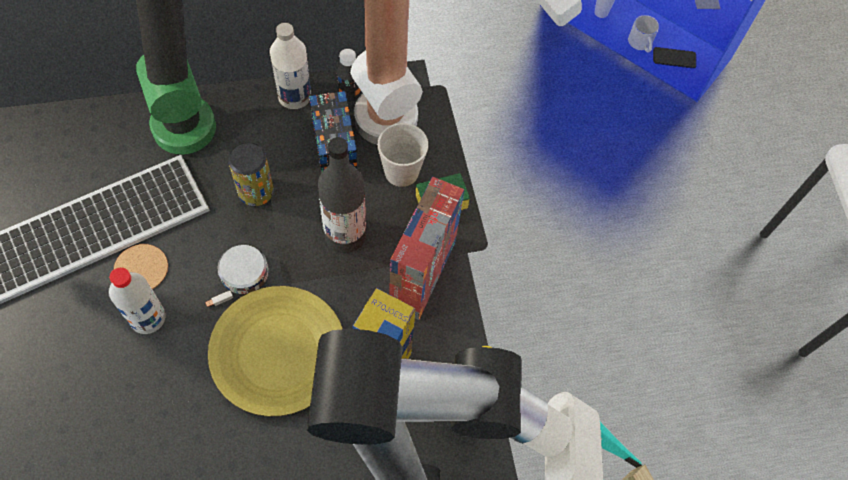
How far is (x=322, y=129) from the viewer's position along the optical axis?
1.573 metres

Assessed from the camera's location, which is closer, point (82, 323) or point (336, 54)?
point (82, 323)

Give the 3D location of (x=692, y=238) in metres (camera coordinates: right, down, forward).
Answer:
(0.814, -0.005, 2.579)

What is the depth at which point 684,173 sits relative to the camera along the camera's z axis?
8.796 feet

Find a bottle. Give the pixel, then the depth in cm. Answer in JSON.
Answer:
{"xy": [290, 68], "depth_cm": 156.5}

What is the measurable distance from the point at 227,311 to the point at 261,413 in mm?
192

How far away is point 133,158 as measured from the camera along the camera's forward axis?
1.613 meters

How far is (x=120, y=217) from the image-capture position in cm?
153.8

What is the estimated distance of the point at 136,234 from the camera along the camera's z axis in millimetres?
1527

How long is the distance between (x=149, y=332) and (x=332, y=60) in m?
0.920

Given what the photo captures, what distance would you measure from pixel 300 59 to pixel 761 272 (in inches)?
64.21

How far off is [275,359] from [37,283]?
43.9 centimetres

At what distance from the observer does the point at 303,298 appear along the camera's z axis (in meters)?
1.484

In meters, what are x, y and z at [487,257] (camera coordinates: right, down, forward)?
(0.188, 0.052, 2.519)

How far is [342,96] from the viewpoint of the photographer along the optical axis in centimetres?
160.8

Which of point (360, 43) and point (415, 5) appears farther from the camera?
point (415, 5)

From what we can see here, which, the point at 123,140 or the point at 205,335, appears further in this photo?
the point at 123,140

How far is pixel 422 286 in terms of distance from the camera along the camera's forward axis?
1.360 metres

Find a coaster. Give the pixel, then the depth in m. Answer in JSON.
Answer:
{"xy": [144, 263], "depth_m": 1.514}
